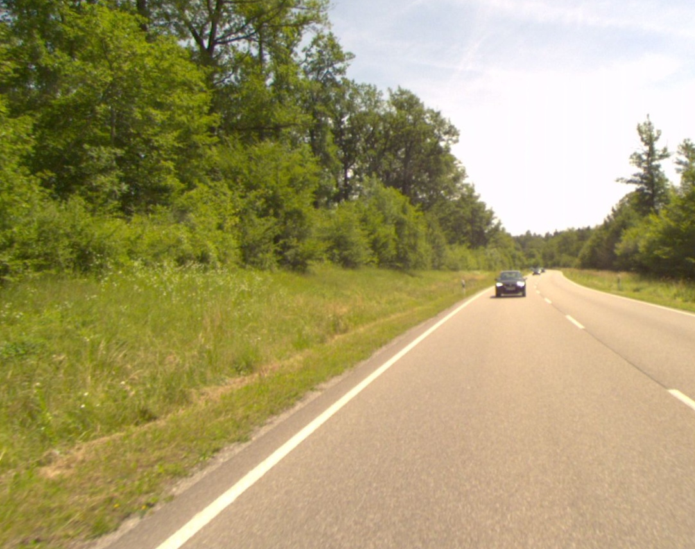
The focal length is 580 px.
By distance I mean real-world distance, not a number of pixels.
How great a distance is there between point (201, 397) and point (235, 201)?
711 inches

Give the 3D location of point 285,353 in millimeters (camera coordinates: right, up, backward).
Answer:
(-1102, -1610, -12453)

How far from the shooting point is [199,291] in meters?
17.2

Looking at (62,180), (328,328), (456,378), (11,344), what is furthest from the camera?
(62,180)

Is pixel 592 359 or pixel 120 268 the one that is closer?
pixel 592 359

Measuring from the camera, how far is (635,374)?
8248 mm

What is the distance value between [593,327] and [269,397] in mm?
9942

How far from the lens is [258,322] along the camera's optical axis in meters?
15.4

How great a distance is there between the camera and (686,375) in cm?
789

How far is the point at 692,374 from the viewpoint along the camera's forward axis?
8.00 m

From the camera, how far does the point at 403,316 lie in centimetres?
2222

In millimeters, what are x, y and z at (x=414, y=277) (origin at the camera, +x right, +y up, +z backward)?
(5578, -249, -45371)

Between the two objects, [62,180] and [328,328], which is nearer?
[328,328]

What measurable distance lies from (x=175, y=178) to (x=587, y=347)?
18.0 m

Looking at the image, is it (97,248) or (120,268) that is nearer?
(97,248)

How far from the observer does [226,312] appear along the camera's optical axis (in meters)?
15.9

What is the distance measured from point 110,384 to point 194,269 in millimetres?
10176

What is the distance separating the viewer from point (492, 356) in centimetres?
1090

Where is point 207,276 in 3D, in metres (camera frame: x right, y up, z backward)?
(-4.22, -0.08, -20.40)

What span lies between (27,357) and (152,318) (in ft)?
13.2

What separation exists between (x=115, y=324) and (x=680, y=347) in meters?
11.0

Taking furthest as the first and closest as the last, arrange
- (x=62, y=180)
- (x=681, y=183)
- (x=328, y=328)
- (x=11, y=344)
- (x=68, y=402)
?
(x=681, y=183) → (x=62, y=180) → (x=328, y=328) → (x=11, y=344) → (x=68, y=402)

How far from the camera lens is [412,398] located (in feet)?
25.2
